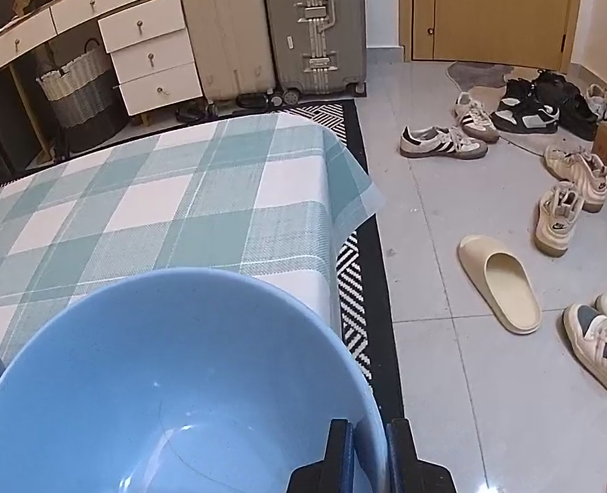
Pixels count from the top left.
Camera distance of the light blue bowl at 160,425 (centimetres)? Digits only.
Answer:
19.4
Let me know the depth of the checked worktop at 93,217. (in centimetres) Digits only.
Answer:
42.2
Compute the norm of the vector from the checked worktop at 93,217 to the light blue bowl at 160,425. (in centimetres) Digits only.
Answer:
30.8
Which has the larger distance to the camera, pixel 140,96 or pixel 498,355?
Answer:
pixel 140,96
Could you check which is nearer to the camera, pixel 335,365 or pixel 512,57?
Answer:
pixel 335,365
